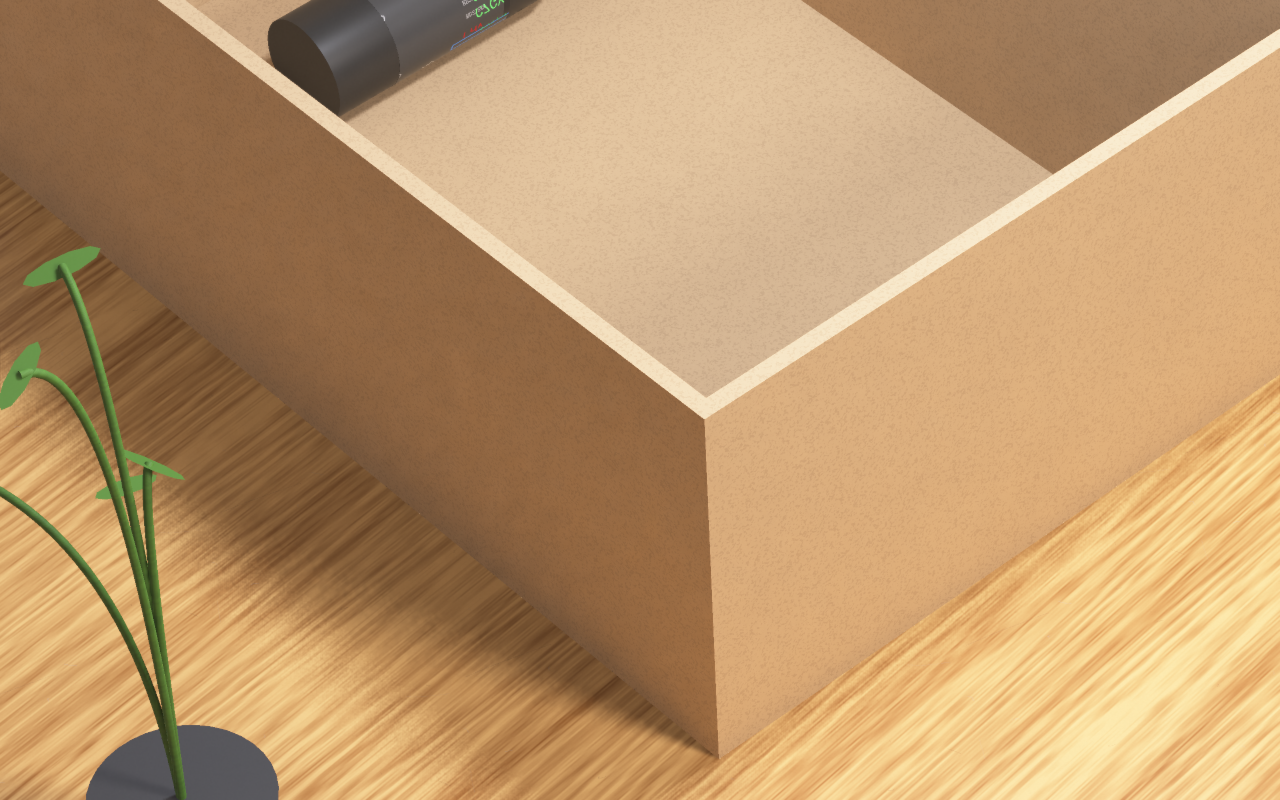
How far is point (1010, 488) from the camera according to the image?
2.512 metres

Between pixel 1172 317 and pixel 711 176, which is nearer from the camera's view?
pixel 1172 317

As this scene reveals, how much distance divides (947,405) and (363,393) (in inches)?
11.89

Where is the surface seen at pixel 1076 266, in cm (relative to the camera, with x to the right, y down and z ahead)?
(20.0, -6.1, 244.9)

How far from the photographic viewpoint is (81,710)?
2.499 metres

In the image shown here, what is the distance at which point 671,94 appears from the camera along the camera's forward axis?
2792 millimetres

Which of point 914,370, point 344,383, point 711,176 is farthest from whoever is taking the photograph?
point 711,176

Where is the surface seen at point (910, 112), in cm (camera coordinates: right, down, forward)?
(14.1, -14.9, 277.4)

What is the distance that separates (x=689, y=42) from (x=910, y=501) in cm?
44.5

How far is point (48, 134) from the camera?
8.867 ft

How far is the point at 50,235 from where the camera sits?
2.737 m

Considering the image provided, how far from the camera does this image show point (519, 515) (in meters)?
2.498

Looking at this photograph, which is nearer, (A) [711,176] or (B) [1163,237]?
(B) [1163,237]

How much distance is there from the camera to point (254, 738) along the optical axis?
248.2 cm

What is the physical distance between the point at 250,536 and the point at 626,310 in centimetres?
23.4

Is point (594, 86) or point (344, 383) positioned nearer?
point (344, 383)

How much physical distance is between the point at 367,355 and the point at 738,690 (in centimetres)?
25.3

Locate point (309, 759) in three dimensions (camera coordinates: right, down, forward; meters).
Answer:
(-0.153, 0.167, 2.472)

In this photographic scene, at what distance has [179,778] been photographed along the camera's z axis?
234.4cm

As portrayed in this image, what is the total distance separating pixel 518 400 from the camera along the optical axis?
2439mm

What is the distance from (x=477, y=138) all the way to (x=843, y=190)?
0.640ft

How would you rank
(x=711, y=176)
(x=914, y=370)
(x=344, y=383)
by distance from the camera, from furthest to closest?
(x=711, y=176)
(x=344, y=383)
(x=914, y=370)

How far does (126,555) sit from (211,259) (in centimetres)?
15.8
